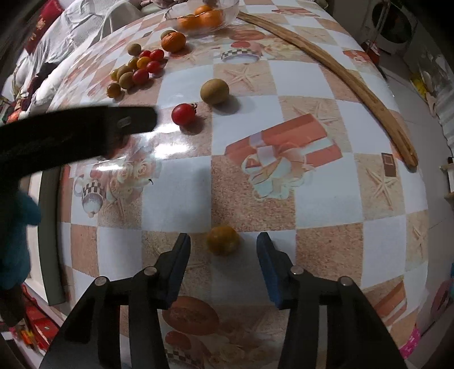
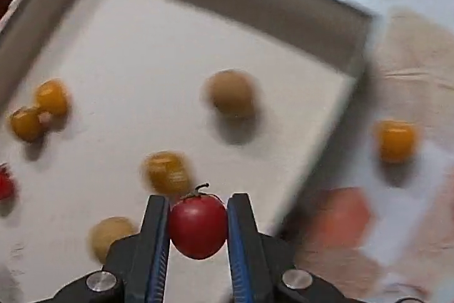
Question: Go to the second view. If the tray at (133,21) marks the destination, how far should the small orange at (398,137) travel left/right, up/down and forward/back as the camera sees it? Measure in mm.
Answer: 129 mm left, 68 mm up and 82 mm forward.

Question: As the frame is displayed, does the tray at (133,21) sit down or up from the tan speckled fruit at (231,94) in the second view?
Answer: Up.

